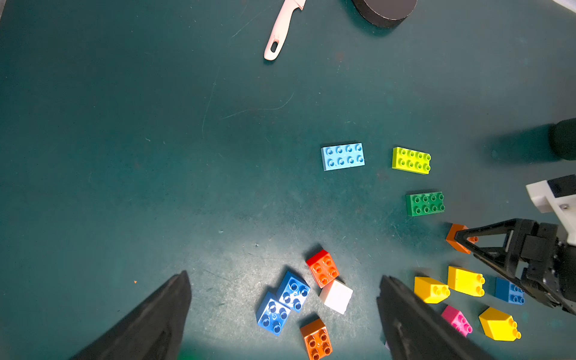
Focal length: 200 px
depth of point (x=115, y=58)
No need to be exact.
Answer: 0.24 metres.
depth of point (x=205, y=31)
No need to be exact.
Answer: 0.27 metres.
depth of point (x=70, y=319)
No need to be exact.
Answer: 0.22 metres.
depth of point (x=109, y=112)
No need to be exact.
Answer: 0.24 metres.
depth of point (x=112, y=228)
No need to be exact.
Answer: 0.23 metres.
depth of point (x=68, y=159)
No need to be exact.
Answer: 0.23 metres.
